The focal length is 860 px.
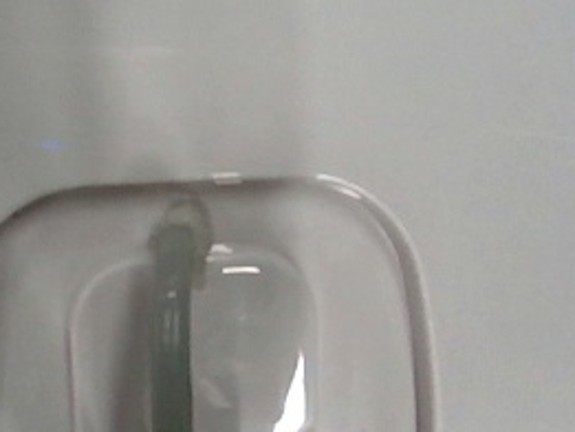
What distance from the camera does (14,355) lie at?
159 millimetres

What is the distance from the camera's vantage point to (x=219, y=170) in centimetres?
16.2

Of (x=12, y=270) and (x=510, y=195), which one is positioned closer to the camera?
(x=12, y=270)

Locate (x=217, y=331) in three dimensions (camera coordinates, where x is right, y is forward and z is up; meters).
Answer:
(-0.014, 0.166, -0.023)

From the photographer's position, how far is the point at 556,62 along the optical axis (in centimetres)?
17.6

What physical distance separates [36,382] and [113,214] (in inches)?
1.42

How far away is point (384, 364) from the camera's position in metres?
0.177

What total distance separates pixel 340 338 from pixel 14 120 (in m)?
0.076

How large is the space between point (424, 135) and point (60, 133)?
7.1 centimetres

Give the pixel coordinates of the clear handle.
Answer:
(168, 362)

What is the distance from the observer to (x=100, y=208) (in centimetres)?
15.8

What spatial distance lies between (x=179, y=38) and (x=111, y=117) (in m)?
0.019

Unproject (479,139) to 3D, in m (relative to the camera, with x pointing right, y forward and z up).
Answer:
(0.038, 0.175, 0.015)

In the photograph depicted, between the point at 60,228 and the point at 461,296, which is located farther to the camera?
the point at 461,296

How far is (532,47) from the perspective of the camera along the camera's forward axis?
0.174m

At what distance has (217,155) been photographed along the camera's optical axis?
162mm

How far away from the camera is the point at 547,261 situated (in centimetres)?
18.3
